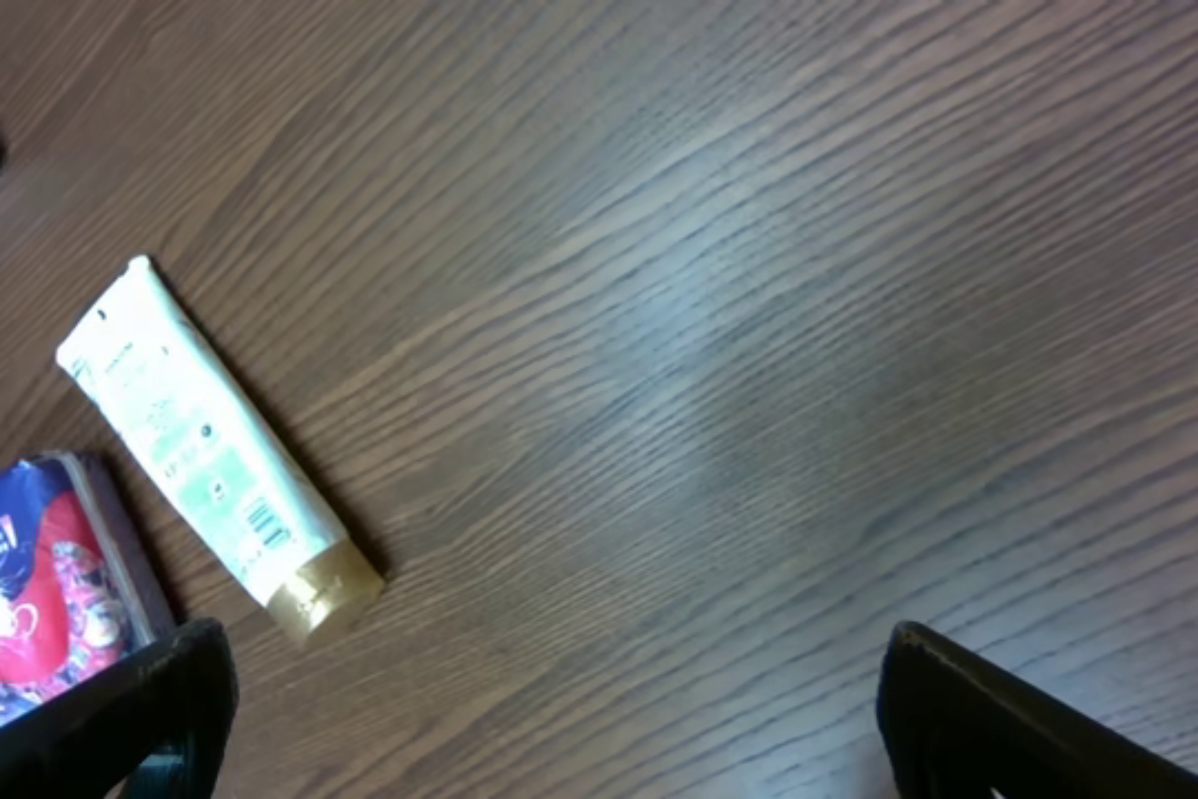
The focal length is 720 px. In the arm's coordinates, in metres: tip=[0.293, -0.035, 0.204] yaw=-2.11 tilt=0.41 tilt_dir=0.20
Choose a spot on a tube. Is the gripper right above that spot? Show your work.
Tube: pixel (138, 356)
Where the gripper would land: (699, 415)
Error right in the image ≈ -0.275 m
Error up in the image ≈ 0.020 m
Image right, in the arm's axes = (cos(yaw), sin(yaw)) = (cos(-2.11), sin(-2.11)) = (-0.513, -0.858)
Image up, in the arm's axes = (-sin(yaw), cos(yaw)) = (0.858, -0.513)
Move = error right · image right + error up · image up = -0.275 · (-0.513, -0.858) + 0.020 · (0.858, -0.513) = (0.158, 0.226) m
Target = tip + move = (0.293, -0.035) + (0.158, 0.226) = (0.451, 0.191) m
Distance to move = √(0.158² + 0.226²) = 0.276 m
Lined up (within 0.02 m)? 0.276 ≥ 0.02, so no
